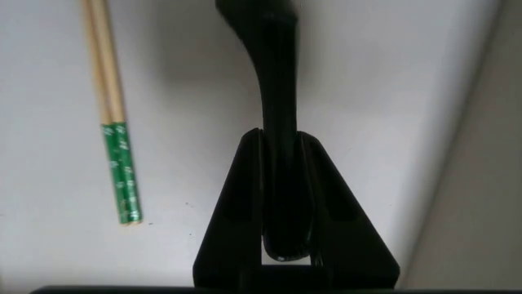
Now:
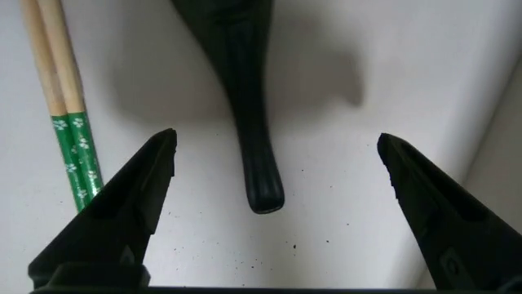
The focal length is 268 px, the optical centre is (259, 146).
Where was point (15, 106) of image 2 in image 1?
[76, 117]
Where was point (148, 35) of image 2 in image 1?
[173, 64]
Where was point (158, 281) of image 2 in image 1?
[176, 261]
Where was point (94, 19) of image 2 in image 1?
[135, 53]
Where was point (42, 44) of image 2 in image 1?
[99, 72]
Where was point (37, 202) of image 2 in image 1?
[87, 191]
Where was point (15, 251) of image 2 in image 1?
[68, 230]
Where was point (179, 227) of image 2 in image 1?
[194, 215]
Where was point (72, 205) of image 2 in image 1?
[111, 194]
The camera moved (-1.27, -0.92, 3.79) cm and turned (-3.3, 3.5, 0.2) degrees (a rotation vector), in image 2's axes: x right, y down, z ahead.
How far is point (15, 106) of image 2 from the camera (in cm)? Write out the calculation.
Match in image 1: (76, 117)
Lens distortion: small
Corrected for the turn = (76, 117) rotated by (3.3, -3.5, -0.2) degrees = (49, 100)
Disparity in x = 49 - 15 = 34 px
Pixels from centre = 49 - 259 = -210 px
Depth = (focal length × move right - pixels from centre × move ahead) / disparity = (268 × (-1.27) - (-210) × 3.79) / 34 = (-340.36 - (-795.9)) / 34 = 455.54 / 34 = 13.4 cm
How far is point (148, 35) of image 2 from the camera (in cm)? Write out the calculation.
Match in image 1: (173, 64)
Lens distortion: small
Corrected for the turn = (173, 64) rotated by (3.3, -3.5, -0.2) degrees = (152, 45)
Disparity in y = 45 - 35 = 10 px
Pixels from centre = 45 - 146 = -101 px
Depth = (focal length × move down - pixels from centre × move ahead) / disparity = (268 × (-0.92) - (-101) × 3.79) / 10 = (-246.56 - (-382.79)) / 10 = 136.23 / 10 = 13.6 cm
